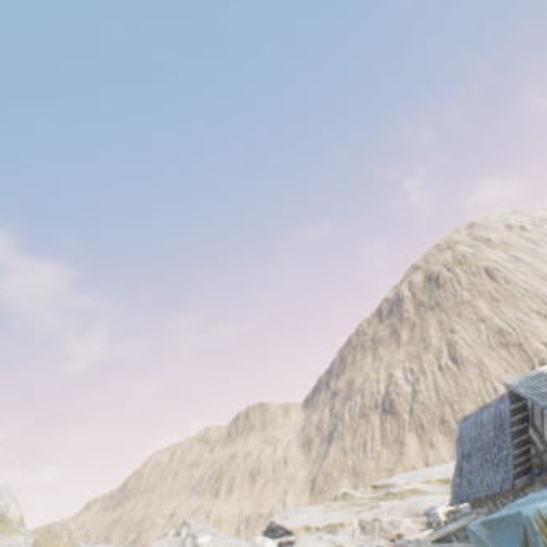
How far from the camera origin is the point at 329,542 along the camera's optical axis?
28493 millimetres

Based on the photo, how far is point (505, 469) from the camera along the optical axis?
68.3 feet

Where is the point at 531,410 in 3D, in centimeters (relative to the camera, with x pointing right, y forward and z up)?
(895, 1855, -470)

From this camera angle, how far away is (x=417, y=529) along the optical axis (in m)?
29.0

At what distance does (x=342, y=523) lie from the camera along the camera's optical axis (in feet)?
119

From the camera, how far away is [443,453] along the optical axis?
72.5 meters

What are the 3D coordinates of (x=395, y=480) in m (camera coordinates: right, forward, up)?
(9.24, 40.65, -15.53)

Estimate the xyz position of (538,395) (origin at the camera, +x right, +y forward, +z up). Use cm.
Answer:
(868, 1751, -396)

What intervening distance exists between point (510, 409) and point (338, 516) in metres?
22.8

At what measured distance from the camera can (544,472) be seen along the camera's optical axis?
1843 centimetres

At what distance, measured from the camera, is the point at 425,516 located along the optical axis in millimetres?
31967

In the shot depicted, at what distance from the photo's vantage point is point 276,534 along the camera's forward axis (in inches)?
1524

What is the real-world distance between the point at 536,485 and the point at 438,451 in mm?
57941

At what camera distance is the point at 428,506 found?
107 feet
